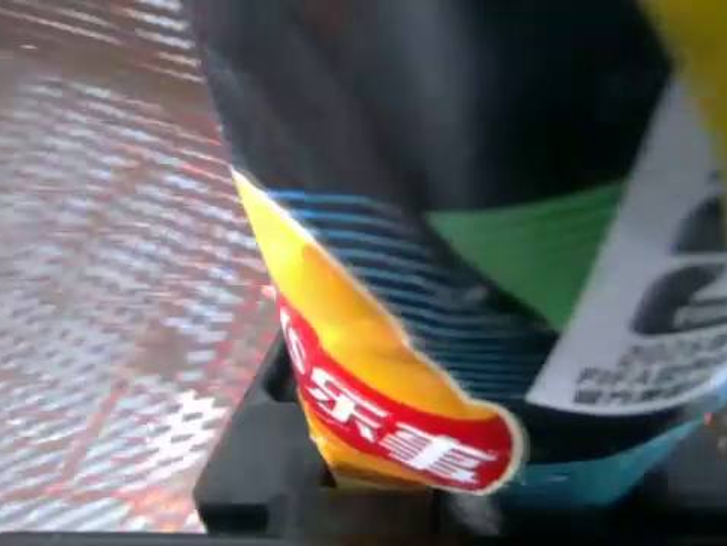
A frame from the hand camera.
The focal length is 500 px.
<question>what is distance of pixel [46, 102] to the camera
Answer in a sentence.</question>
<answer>The depth of pixel [46, 102] is 330 mm.</answer>
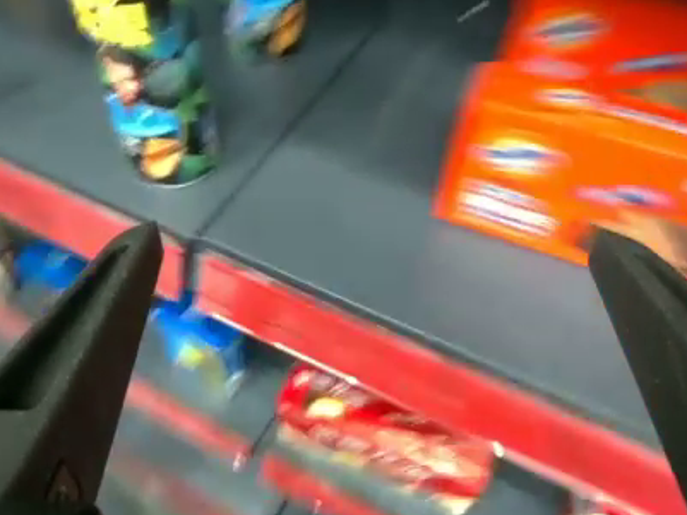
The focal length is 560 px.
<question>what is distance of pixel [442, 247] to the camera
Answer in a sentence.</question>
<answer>The depth of pixel [442, 247] is 357 mm.</answer>
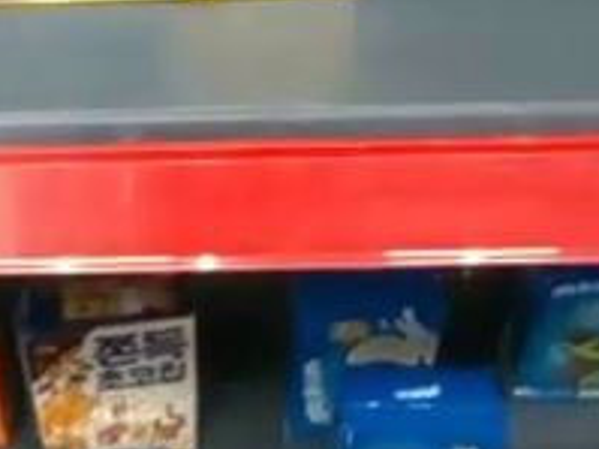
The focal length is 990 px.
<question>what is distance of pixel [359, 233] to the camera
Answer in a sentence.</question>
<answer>The depth of pixel [359, 233] is 319 mm.</answer>
